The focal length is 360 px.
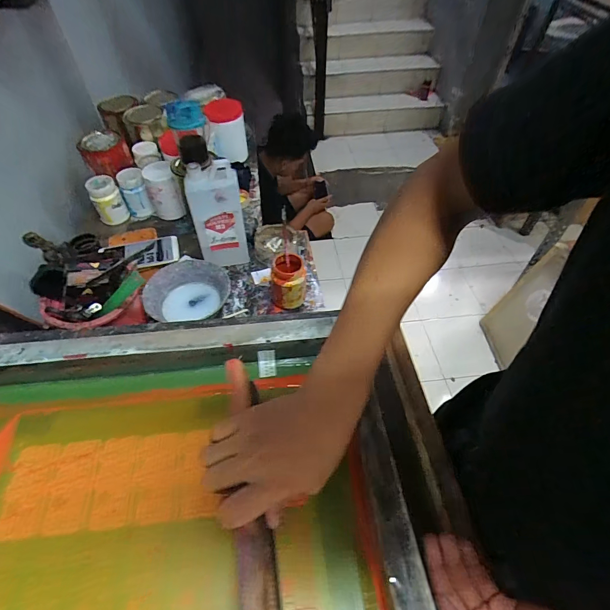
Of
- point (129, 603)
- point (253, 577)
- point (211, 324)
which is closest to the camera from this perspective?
point (253, 577)

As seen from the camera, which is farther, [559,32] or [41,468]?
[559,32]

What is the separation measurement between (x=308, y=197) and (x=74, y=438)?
1.97m

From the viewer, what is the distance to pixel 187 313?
26.94 inches

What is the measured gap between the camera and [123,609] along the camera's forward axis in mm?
303

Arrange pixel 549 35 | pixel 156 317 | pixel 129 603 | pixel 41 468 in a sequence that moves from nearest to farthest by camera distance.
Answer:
pixel 129 603, pixel 41 468, pixel 156 317, pixel 549 35

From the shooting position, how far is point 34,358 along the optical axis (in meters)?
0.41

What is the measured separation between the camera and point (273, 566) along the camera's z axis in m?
0.28

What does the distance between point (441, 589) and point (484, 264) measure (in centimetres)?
167.5

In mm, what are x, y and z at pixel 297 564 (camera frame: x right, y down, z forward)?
(-8, 244, 333)

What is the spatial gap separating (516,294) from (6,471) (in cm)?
161.6

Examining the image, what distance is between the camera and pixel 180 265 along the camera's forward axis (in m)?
0.71

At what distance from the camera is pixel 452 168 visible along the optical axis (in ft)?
1.16

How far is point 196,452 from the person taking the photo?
389 mm

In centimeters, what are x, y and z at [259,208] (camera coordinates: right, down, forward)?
(-11.7, -24.4, 92.5)

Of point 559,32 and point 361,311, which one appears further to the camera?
point 559,32

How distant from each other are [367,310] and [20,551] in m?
0.39

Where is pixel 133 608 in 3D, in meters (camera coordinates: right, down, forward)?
(-0.152, 0.267, 0.304)

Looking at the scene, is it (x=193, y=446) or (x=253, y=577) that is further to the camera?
(x=193, y=446)

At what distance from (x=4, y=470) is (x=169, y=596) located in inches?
8.74

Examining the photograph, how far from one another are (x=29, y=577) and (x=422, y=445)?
1.351ft

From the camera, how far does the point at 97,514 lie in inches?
13.62

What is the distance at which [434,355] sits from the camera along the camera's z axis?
157.6 centimetres
